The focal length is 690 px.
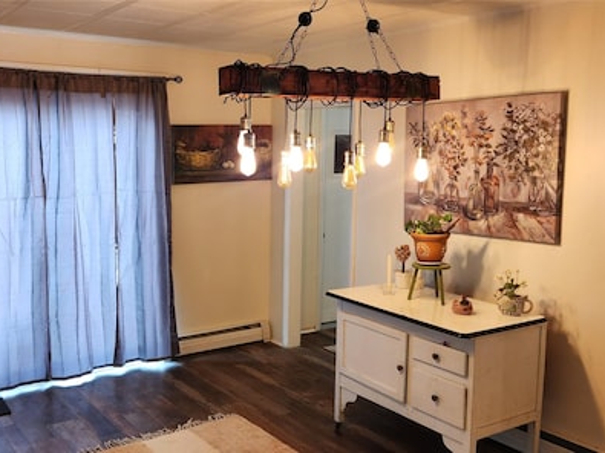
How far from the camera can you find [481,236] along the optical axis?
378 cm

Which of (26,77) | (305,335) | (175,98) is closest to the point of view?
(26,77)

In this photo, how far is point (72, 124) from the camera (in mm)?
4227

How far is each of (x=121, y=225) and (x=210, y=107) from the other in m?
1.10

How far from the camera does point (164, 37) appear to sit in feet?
14.4

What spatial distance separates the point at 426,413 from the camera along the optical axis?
3.28 meters

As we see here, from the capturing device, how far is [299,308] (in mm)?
5390

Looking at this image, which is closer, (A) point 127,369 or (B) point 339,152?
(A) point 127,369

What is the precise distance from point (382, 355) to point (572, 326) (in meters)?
0.92

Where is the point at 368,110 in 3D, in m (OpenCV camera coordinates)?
(0.42, -0.74, 4.47)

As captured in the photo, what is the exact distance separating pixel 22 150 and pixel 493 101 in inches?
107

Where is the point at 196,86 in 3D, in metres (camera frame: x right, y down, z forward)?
(-0.75, -1.00, 4.86)

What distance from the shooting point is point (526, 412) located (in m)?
3.33

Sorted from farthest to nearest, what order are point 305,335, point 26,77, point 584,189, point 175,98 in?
point 305,335 > point 175,98 > point 26,77 > point 584,189

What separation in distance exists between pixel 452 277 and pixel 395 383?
0.83 m

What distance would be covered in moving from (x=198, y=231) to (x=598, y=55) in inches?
112

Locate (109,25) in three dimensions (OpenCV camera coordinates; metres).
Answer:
(-1.13, -1.18, 3.97)

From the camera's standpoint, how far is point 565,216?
3409 millimetres

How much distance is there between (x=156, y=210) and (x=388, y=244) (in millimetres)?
1569

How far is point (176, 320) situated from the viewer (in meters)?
4.95

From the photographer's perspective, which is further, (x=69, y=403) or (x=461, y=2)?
(x=69, y=403)

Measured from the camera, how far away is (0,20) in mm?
3792

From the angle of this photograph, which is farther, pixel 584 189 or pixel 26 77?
pixel 26 77
